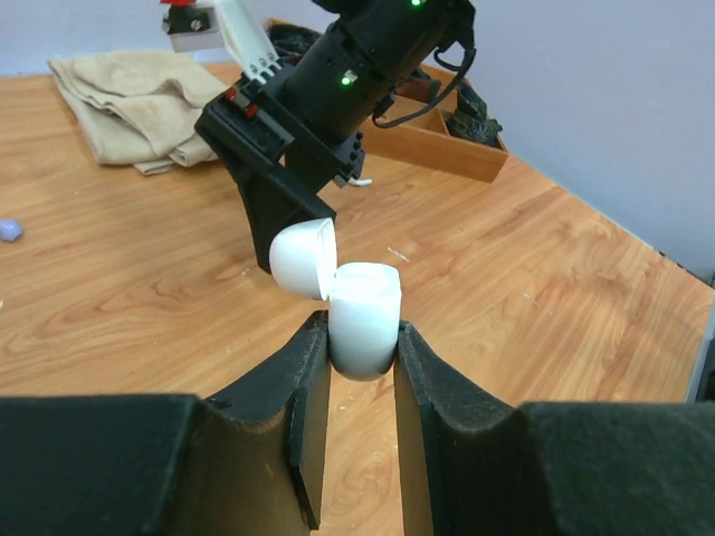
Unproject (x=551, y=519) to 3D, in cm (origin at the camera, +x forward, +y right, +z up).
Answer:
(3.0, 1.3, -1.7)

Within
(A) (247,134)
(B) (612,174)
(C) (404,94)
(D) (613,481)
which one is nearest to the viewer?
(D) (613,481)

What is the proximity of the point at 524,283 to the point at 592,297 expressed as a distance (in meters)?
0.09

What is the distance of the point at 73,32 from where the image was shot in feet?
1.65

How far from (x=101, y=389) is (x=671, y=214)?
0.79 metres

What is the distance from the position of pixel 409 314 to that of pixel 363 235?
105 millimetres

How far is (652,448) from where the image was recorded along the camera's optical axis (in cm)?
3.2

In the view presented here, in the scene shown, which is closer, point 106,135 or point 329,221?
point 329,221

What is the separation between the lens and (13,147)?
389 mm

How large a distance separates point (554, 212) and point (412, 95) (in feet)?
0.86

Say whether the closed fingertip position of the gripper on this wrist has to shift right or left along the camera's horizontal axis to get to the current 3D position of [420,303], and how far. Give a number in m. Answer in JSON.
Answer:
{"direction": "right", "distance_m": 0.053}

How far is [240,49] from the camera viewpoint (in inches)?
10.42

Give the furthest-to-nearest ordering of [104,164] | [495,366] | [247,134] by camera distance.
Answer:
[104,164], [495,366], [247,134]

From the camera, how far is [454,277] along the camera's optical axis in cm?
44.8

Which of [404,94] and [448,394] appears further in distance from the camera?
[404,94]

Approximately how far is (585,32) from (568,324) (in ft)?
1.61

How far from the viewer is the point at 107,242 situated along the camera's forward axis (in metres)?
0.35

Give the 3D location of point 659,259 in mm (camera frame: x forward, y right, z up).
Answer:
(614, 420, 18)

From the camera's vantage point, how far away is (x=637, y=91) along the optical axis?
2.131ft

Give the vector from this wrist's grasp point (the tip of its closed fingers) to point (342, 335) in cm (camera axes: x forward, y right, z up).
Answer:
(-3.1, -0.5, 0.1)

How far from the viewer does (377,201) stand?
19.78 inches

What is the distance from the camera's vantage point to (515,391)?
1.206ft

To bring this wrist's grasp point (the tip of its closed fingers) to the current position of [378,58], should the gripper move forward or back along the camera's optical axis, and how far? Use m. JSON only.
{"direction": "forward", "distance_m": 0.106}

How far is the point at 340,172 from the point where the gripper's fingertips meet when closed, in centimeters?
16.6

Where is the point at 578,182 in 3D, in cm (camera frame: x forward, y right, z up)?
(75.5, 37.2, 15.6)

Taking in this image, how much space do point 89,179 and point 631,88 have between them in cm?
73.0

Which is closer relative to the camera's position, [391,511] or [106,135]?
[391,511]
